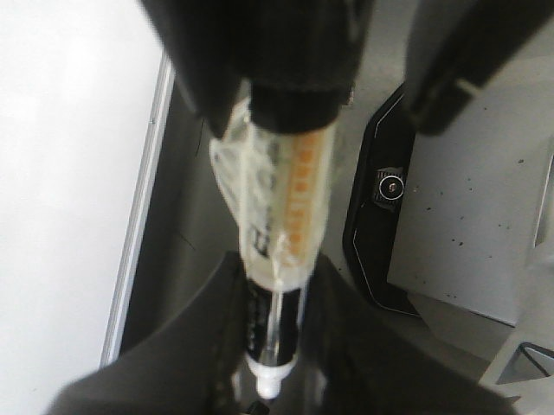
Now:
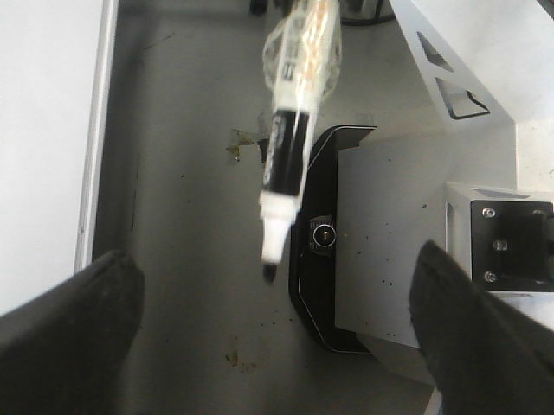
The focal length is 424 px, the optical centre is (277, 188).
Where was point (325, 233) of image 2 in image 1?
[393, 185]
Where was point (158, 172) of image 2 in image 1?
hidden
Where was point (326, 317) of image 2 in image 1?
[378, 271]
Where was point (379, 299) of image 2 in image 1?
[444, 258]
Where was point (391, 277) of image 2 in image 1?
[463, 236]
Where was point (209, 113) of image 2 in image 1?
hidden
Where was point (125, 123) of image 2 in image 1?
hidden
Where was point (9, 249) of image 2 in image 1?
[83, 127]
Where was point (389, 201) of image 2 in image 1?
[475, 154]
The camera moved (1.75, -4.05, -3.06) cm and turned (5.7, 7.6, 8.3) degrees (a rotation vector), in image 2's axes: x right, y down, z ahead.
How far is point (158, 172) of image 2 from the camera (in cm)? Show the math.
In image 1: hidden, so can't triangulate
Estimated depth ≈ 107.8 cm
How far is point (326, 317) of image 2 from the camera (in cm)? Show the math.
In image 1: (378, 271)
Lens distortion: small
With the camera's turn undone = (378, 271) rotated by (-5.7, -7.6, -8.3) degrees = (336, 302)
Disparity in y = 302 - 317 = -15 px
Pixels from centre = 302 - 188 = 114 px
Depth = (focal length × move down - pixels from centre × move ahead) / disparity = (424 × (-4.05) - 114 × (-3.06)) / (-15) = (-1717.2 - (-348.84)) / (-15) = -1368.36 / (-15) = 91.2 cm
